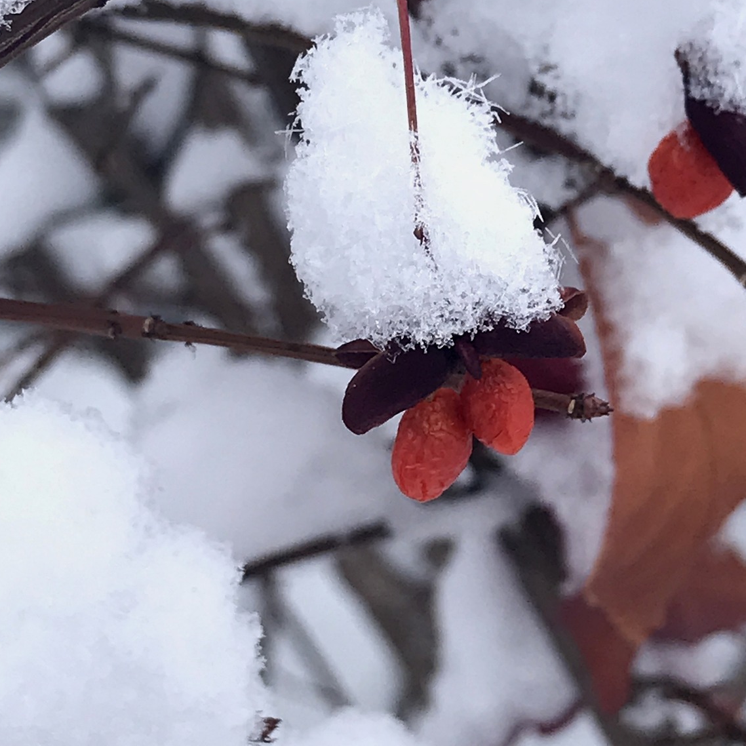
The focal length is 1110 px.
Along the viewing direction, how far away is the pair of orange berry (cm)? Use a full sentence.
From the viewpoint of this photo, the pair of orange berry is 6.4 cm away.
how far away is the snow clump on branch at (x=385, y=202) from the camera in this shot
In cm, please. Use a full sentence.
From the viewpoint of this photo, the snow clump on branch at (x=385, y=202) is 6.2 cm away.
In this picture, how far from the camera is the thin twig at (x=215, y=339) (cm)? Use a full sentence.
The thin twig at (x=215, y=339) has a depth from the camera of 7.6 cm.
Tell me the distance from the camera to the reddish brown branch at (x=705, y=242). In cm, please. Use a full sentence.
Seen from the camera, the reddish brown branch at (x=705, y=242) lies at a depth of 8.0 cm.
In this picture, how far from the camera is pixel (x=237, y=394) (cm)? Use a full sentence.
The camera sees pixel (x=237, y=394) at a depth of 8.3 cm.
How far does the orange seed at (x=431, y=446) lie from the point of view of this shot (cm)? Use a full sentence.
The distance between the lens and the orange seed at (x=431, y=446) is 6.4 cm.
